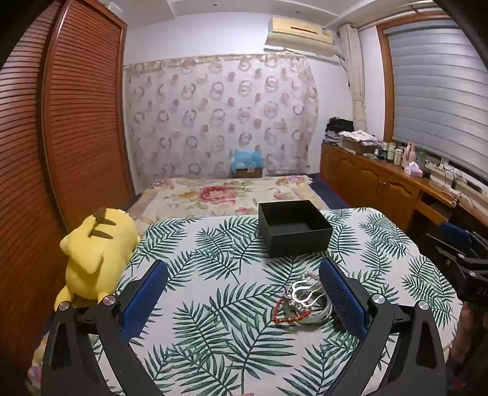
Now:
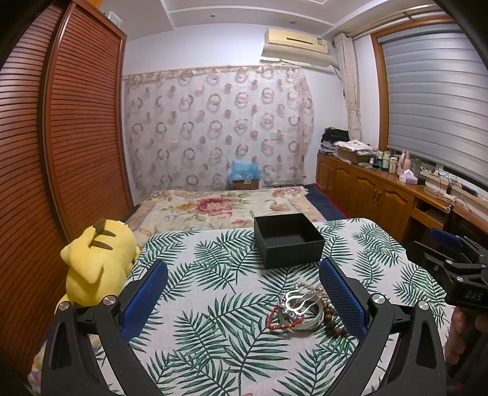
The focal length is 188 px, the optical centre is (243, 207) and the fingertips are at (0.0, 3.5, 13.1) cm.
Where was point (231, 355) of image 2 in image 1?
[233, 350]
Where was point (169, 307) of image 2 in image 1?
[168, 297]
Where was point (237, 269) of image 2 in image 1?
[240, 257]
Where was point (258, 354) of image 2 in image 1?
[262, 349]
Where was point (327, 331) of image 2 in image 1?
[335, 325]
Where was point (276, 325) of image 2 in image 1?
[282, 318]
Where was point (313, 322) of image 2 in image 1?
[320, 315]
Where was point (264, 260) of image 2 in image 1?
[269, 248]
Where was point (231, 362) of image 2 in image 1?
[234, 357]
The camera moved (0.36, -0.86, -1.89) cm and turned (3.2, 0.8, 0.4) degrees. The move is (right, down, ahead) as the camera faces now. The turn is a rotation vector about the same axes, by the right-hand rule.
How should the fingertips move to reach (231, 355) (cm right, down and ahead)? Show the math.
In image 1: (233, 350)
Lens distortion: too large to triangulate
Estimated depth ≈ 19.8 cm
Right of the camera ≈ -1.8 cm
Down from the camera ≈ 20.3 cm
From the fingertips = (right, down, depth) − fingertips = (-1.8, 20.3, 19.8) − (0.0, 3.5, 13.1) = (-1.8, 16.8, 6.7) cm
Between the fingers? no
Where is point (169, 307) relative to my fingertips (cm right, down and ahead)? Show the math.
In image 1: (168, 297)
Lens distortion: too large to triangulate
Estimated depth ≈ 27.2 cm
Right of the camera ≈ -12.9 cm
Down from the camera ≈ 17.2 cm
From the fingertips = (right, down, depth) − fingertips = (-12.9, 17.2, 27.2) − (0.0, 3.5, 13.1) = (-12.9, 13.7, 14.1) cm
Between the fingers? no
